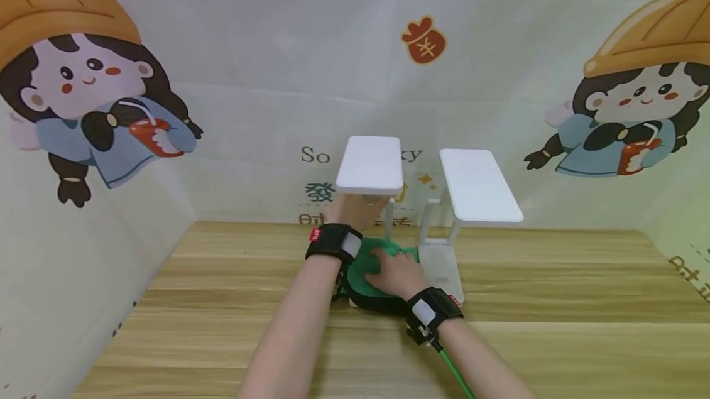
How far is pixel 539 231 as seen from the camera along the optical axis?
669 mm

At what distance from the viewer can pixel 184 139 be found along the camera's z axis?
0.592m

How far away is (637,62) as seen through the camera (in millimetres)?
420

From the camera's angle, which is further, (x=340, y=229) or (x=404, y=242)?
(x=404, y=242)

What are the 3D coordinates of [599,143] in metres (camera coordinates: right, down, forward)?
(0.424, -0.109, 0.529)

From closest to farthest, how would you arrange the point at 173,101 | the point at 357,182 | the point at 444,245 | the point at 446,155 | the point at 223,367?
1. the point at 357,182
2. the point at 446,155
3. the point at 223,367
4. the point at 173,101
5. the point at 444,245

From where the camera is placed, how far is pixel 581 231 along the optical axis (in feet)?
2.209

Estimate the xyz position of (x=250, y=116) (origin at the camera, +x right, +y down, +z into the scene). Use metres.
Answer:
(-0.169, -0.152, 0.540)

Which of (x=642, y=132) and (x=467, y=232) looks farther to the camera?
(x=467, y=232)

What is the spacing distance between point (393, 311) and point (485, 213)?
0.288 metres

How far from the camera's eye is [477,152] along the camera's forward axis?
42.3 cm

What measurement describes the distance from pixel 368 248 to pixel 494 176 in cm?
29.1

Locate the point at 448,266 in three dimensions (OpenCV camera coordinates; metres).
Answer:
(0.174, 0.139, 0.597)

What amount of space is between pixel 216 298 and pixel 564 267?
2.126 feet

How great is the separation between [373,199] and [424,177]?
0.137 m

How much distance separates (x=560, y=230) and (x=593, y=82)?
14.30 inches

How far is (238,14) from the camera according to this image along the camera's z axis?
43.6 cm

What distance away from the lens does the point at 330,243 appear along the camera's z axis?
415mm

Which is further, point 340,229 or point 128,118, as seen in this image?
point 128,118

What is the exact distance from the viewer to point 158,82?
518 millimetres

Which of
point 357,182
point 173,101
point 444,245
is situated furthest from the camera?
point 444,245

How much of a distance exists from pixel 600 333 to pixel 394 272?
359 millimetres

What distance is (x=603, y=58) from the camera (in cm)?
42.8
